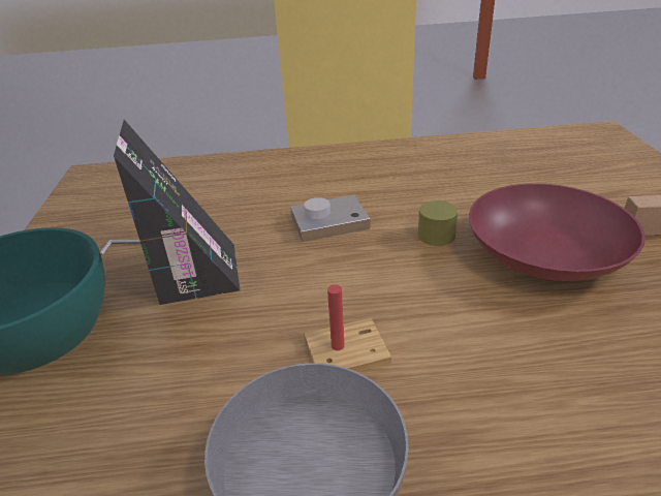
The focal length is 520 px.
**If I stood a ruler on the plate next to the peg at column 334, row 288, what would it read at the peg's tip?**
2.6 in

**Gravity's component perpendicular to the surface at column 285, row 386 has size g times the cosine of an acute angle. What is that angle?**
74 degrees

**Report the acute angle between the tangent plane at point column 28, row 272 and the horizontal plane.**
69 degrees

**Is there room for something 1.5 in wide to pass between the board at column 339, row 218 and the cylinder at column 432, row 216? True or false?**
true

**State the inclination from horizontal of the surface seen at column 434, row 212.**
0 degrees

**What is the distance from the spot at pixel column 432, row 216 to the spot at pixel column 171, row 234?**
11.3 in

